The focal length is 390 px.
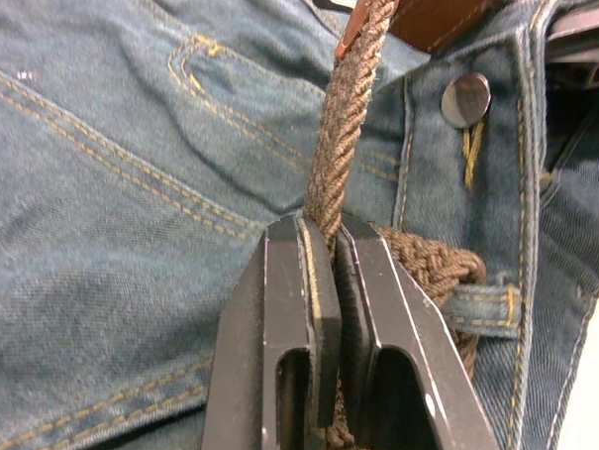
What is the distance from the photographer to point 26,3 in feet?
0.593

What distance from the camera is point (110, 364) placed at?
10.4 centimetres

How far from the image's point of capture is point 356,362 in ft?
0.203

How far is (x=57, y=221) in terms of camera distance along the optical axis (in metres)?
0.131

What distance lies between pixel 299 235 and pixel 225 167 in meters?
0.087

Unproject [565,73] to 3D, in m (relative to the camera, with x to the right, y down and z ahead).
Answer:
(0.092, -0.052, 0.134)

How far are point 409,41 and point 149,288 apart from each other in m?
0.118

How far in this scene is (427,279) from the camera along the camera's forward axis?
0.093m

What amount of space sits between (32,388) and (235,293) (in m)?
0.074

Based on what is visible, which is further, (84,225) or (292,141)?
(292,141)

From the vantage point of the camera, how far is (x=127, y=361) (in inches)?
4.14

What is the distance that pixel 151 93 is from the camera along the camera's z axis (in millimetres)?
170

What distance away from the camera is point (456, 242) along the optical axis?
114 millimetres

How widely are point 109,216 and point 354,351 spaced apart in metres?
0.108

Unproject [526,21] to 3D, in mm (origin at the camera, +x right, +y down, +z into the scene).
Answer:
(63, -57, 108)

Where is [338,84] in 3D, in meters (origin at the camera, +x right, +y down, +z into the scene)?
(0.009, -0.032, 0.090)

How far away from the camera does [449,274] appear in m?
0.094

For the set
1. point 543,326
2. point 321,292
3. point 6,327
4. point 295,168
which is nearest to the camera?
point 321,292

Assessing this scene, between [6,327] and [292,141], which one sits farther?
[292,141]

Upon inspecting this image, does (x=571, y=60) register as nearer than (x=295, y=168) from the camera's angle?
Yes

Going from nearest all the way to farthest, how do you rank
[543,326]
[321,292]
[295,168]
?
1. [321,292]
2. [543,326]
3. [295,168]

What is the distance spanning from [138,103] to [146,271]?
0.276 feet
